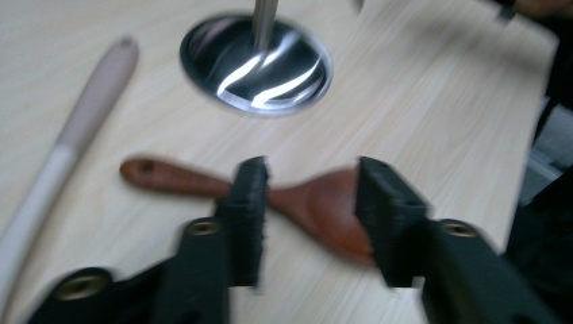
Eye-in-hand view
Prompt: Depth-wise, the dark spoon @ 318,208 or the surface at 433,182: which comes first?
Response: dark spoon @ 318,208

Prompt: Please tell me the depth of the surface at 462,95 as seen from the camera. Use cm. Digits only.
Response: 33.0

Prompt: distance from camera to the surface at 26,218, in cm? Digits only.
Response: 15.8

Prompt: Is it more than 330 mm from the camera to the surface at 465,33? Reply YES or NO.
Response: YES.

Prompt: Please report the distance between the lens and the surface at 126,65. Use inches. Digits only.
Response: 9.6

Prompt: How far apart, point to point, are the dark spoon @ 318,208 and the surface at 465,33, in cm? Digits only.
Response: 37.6

